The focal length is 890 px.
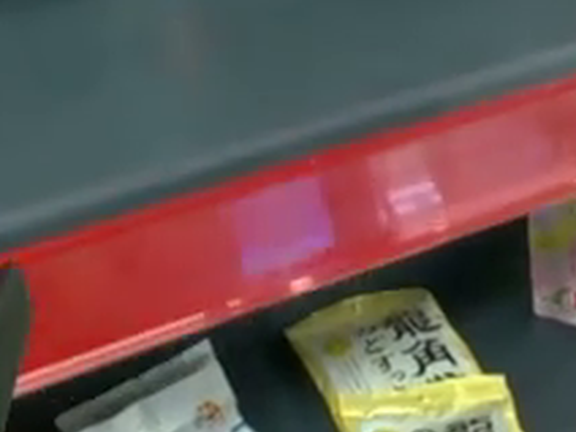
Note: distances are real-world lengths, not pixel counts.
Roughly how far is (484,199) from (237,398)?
46.7 cm

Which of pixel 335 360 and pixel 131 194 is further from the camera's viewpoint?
pixel 335 360

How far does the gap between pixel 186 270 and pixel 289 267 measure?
33 mm

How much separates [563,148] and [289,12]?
11.5 cm

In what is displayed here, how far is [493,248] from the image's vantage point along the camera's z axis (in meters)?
0.827

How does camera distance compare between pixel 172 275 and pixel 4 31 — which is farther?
pixel 4 31

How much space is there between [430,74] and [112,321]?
13.2cm

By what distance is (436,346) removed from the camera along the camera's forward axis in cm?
73.3

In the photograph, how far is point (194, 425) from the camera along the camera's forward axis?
2.132 ft

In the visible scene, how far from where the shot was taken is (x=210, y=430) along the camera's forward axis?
0.645 m

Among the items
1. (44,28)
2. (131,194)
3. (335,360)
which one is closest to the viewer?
(131,194)

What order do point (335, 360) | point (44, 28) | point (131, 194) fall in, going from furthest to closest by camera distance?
point (335, 360), point (44, 28), point (131, 194)

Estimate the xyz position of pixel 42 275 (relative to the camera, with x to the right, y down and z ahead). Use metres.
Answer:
(-0.071, 0.018, 0.258)

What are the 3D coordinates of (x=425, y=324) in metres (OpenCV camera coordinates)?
(0.119, 0.095, 0.754)

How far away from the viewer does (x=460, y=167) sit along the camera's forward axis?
295 mm

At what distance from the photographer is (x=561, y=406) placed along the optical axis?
0.703 m

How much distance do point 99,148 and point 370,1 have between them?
0.125 m

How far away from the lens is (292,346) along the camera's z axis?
762 millimetres

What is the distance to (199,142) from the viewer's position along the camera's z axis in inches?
11.15

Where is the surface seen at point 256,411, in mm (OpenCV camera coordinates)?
(-25, 162, 714)

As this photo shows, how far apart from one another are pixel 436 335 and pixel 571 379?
0.389ft

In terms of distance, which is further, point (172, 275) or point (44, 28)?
point (44, 28)

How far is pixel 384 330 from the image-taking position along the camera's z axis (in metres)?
0.752
